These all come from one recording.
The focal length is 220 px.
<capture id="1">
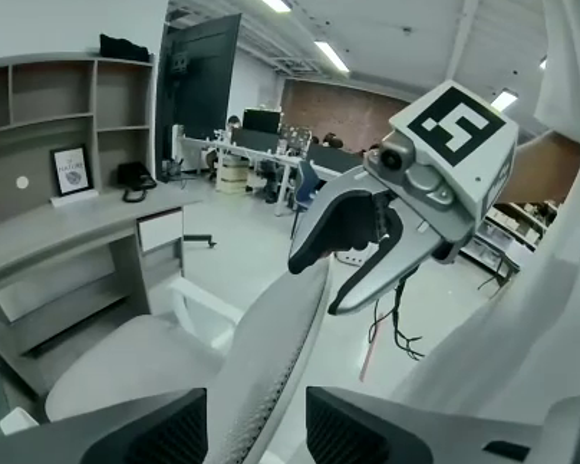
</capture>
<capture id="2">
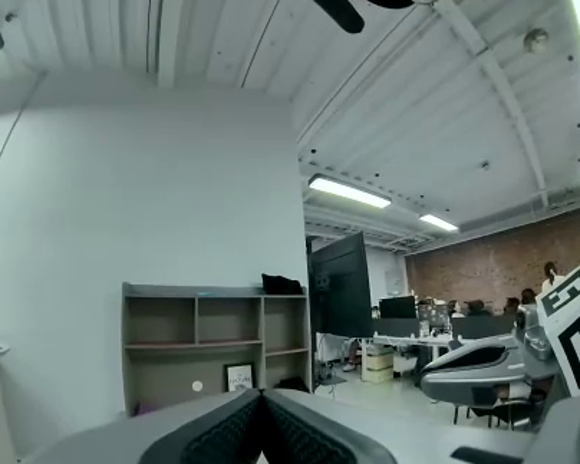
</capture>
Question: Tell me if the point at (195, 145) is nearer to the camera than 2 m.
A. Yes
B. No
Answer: A. Yes

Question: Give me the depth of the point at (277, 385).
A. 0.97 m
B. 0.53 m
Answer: A. 0.97 m

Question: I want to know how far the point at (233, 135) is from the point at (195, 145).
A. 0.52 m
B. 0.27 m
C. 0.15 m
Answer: B. 0.27 m

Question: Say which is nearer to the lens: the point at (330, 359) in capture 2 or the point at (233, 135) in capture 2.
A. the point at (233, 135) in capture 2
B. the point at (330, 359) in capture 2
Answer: A. the point at (233, 135) in capture 2

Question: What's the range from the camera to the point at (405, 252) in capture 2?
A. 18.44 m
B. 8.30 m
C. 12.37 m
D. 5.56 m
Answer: D. 5.56 m

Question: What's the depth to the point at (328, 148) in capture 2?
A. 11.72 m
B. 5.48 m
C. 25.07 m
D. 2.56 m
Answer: D. 2.56 m

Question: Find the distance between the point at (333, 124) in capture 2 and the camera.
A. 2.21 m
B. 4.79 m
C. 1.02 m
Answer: A. 2.21 m

